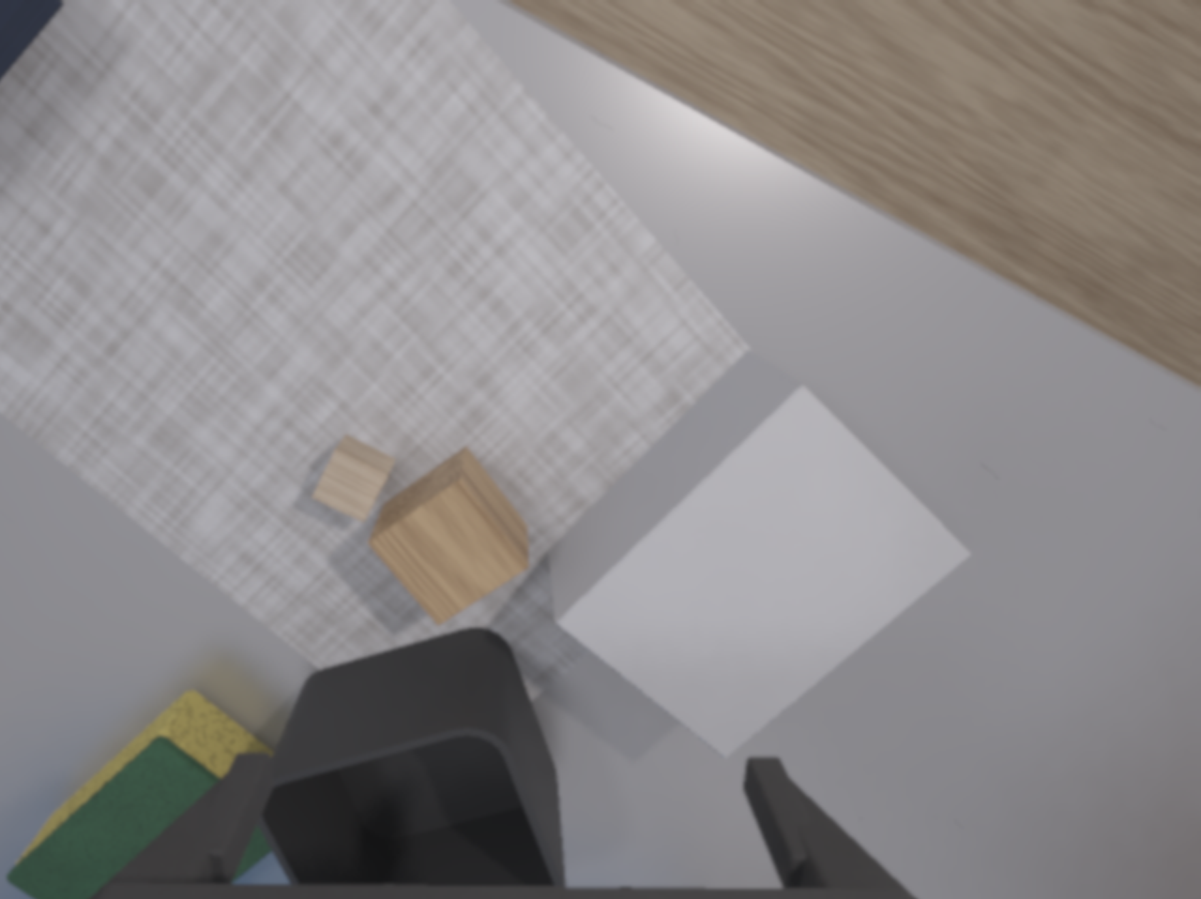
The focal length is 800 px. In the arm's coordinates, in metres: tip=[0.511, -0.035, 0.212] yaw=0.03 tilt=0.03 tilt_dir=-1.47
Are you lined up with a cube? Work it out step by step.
Cube: pixel (450, 536)
Spot straight below the gripper: (510, 484)
Gap right in the picture ≈ -0.021 m
Gap up in the picture ≈ -0.005 m
Picture right, in the arm's axes = (cos(yaw), sin(yaw)) = (cos(0.03), sin(0.03)) = (1.000, 0.030)
Picture up, in the arm's axes = (-sin(yaw), cos(yaw)) = (-0.030, 1.000)
Move = gap right × picture right + gap up × picture up = -0.021 × (1.000, 0.030) + (-0.005) × (-0.030, 1.000) = (-0.021, -0.006) m
New position = tip + move = (0.511, -0.035) + (-0.021, -0.006) = (0.490, -0.041) m
Distance to move = √((-0.021)² + (-0.006)²) = 0.022 m
Lined up (within 0.02 m)? 0.022 ≥ 0.02, so no
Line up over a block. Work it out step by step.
Block: pixel (354, 478)
Spot straight below the gripper: (510, 484)
Gap right in the picture ≈ -0.059 m
Gap up in the picture ≈ 0.010 m
Picture right, in the arm's axes = (cos(yaw), sin(yaw)) = (cos(0.03), sin(0.03)) = (1.000, 0.030)
Picture up, in the arm's axes = (-sin(yaw), cos(yaw)) = (-0.030, 1.000)
Move = gap right × picture right + gap up × picture up = -0.059 × (1.000, 0.030) + 0.010 × (-0.030, 1.000) = (-0.059, 0.008) m
New position = tip + move = (0.511, -0.035) + (-0.059, 0.008) = (0.452, -0.027) m
Distance to move = √((-0.059)² + 0.008²) = 0.060 m
Lined up before the move (within 0.02 m)? 0.060 ≥ 0.02, so no
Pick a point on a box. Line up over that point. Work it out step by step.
Box: pixel (746, 557)
Spot straight below the gripper: (510, 484)
Gap right in the picture ≈ 0.080 m
Gap up in the picture ≈ -0.002 m
Picture right, in the arm's axes = (cos(yaw), sin(yaw)) = (cos(0.03), sin(0.03)) = (1.000, 0.030)
Picture up, in the arm's axes = (-sin(yaw), cos(yaw)) = (-0.030, 1.000)
Move = gap right × picture right + gap up × picture up = 0.080 × (1.000, 0.030) + (-0.002) × (-0.030, 1.000) = (0.080, 0.000) m
New position = tip + move = (0.511, -0.035) + (0.080, 0.000) = (0.591, -0.035) m
Distance to move = √(0.080² + 0.000²) = 0.080 m
Lined up before the move (within 0.02 m)? 0.080 ≥ 0.02, so no
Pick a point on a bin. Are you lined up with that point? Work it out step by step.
Bin: pixel (424, 790)
Spot straight below the gripper: (510, 484)
Gap right in the picture ≈ -0.039 m
Gap up in the picture ≈ -0.154 m
Picture right, in the arm's axes = (cos(yaw), sin(yaw)) = (cos(0.03), sin(0.03)) = (1.000, 0.030)
Picture up, in the arm's axes = (-sin(yaw), cos(yaw)) = (-0.030, 1.000)
Move = gap right × picture right + gap up × picture up = -0.039 × (1.000, 0.030) + (-0.154) × (-0.030, 1.000) = (-0.034, -0.155) m
New position = tip + move = (0.511, -0.035) + (-0.034, -0.155) = (0.477, -0.190) m
Distance to move = √((-0.034)² + (-0.155)²) = 0.159 m
Lined up (within 0.02 m)? 0.159 ≥ 0.02, so no
